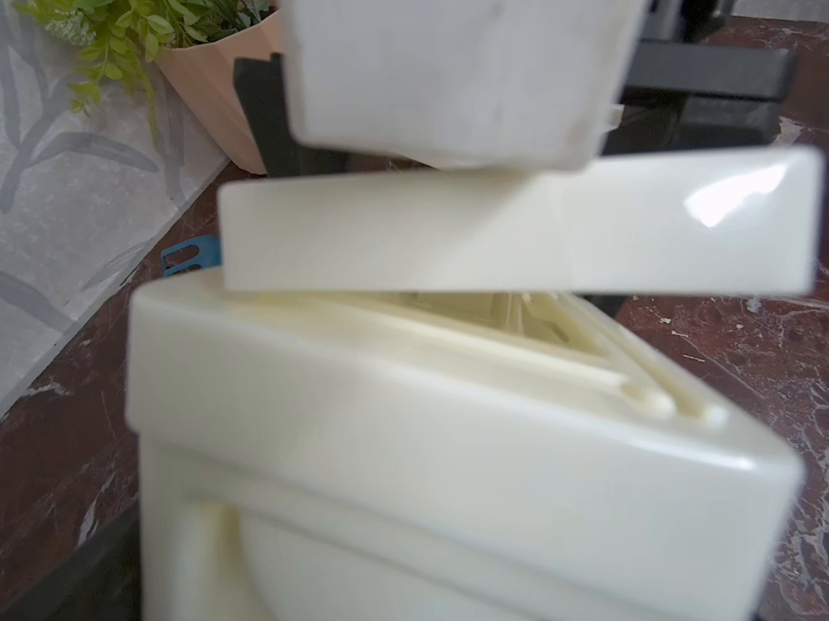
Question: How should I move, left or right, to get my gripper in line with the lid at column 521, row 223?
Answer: From what I can see, right.

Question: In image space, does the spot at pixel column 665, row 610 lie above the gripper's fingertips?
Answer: No.

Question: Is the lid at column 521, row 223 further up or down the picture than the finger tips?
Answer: In the picture, the lid at column 521, row 223 appears further up.

